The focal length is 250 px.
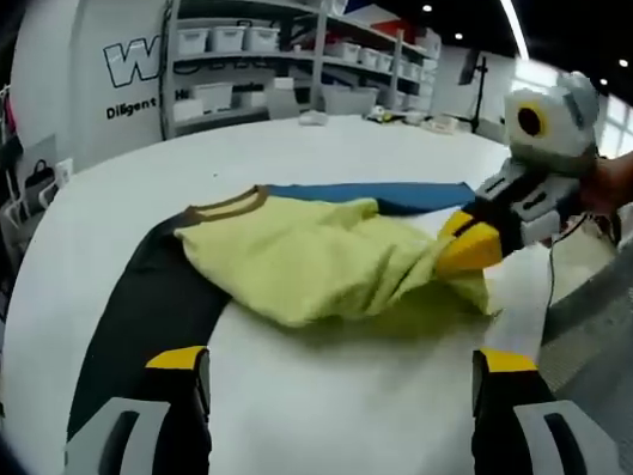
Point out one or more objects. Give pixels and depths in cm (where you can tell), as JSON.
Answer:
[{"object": "white table", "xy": [353, 432], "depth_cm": 13.0}, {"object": "yellow garment", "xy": [305, 265], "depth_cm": 24.9}, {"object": "grey mesh chair", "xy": [628, 336]}]

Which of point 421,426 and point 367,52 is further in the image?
point 367,52

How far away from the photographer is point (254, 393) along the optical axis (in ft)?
0.503

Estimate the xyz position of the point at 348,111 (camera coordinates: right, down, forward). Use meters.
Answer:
(0.201, -0.854, 1.570)

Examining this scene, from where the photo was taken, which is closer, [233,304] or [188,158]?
[233,304]

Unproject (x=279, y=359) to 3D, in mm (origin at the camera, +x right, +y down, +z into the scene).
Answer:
(-30, 93, 179)

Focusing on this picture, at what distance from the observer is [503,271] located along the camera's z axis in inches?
10.47

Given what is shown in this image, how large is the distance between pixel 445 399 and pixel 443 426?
2.4 centimetres

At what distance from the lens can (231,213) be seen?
353mm

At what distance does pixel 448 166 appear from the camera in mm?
646

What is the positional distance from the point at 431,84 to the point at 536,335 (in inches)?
209.89

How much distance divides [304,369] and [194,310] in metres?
0.113

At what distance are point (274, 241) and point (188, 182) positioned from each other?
307 mm

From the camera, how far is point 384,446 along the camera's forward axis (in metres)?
0.119

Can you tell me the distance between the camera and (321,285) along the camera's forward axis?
0.730 ft

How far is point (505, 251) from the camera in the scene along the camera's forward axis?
5.46 inches

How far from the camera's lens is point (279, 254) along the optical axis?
25.9 cm

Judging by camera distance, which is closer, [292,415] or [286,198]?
[292,415]
